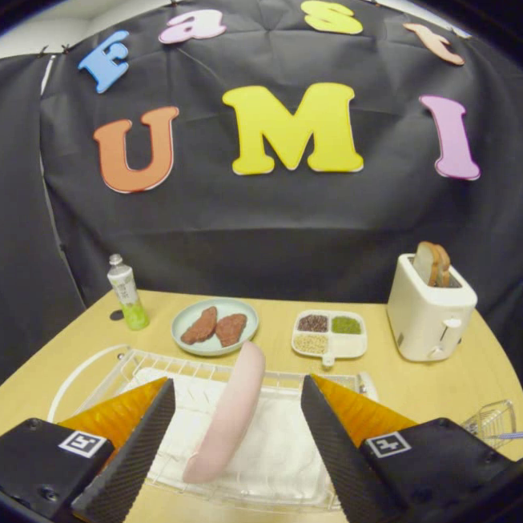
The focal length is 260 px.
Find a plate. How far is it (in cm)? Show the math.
Pixel: (229, 307)
Opposite edges: (171, 327), (257, 327)
Apparent span = 257 - 171 = 86 px
Physical span ≈ 20.2 cm
Depth = focal length · physical span / apparent span = 260 · 20.2 / 86 = 61.1 cm
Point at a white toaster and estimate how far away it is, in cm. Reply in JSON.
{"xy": [428, 309], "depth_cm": 36.3}
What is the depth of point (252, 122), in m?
0.56
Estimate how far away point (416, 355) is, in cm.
40.3
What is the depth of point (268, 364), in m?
0.47
